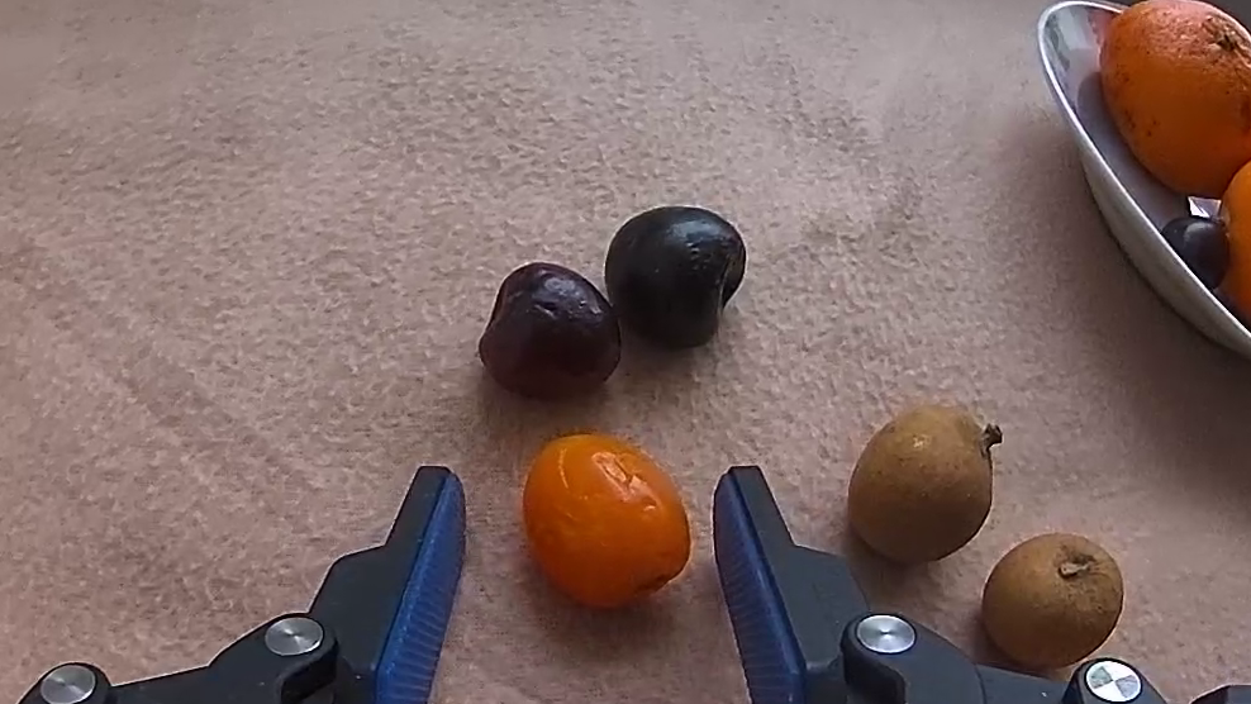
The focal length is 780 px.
Reading the picture upward from its lower edge, which comes last, the small orange fruit at (602,510) or the small round dark purple plum at (552,333)?
the small round dark purple plum
Pulling a blind down over this picture from the top, which disappears first: the small round dark purple plum at (552,333) or the small orange fruit at (602,510)?
the small round dark purple plum
